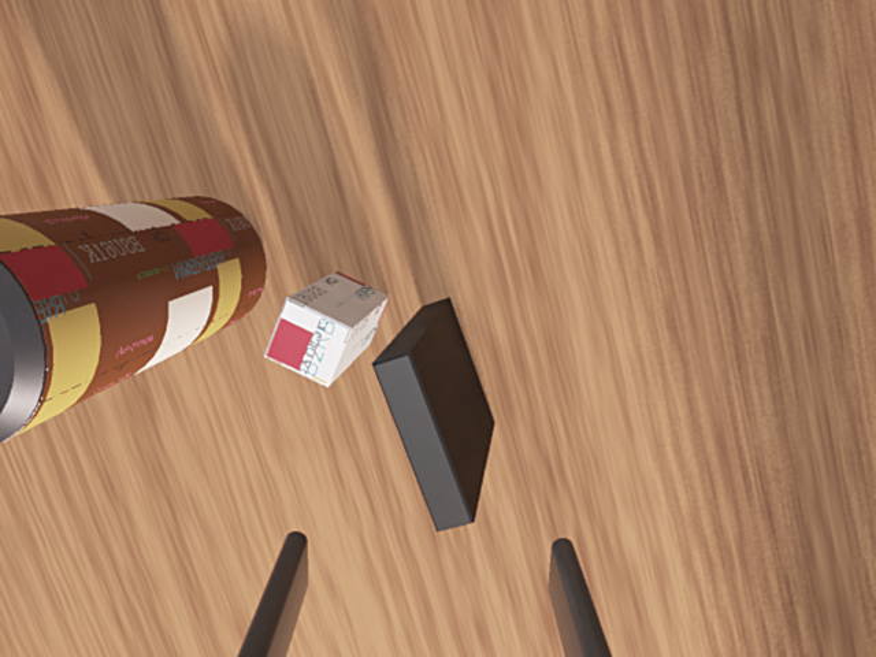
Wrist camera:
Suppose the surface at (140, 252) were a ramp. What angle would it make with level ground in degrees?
90 deg
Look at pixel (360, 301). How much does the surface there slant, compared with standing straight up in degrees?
0 deg
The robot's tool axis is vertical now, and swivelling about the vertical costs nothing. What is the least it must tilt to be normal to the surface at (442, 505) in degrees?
0 deg
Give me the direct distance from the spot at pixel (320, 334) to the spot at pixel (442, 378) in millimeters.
41 mm
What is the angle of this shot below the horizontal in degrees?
74 deg
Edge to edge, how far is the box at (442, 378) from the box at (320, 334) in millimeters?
13 mm
